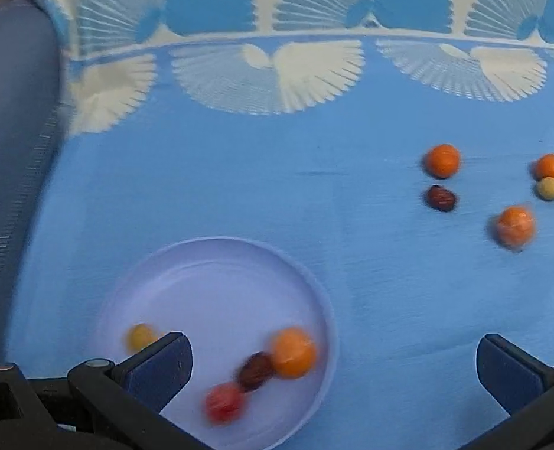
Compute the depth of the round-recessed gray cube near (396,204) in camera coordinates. No round-recessed gray cube in this image.
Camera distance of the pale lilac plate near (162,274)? 382 mm.
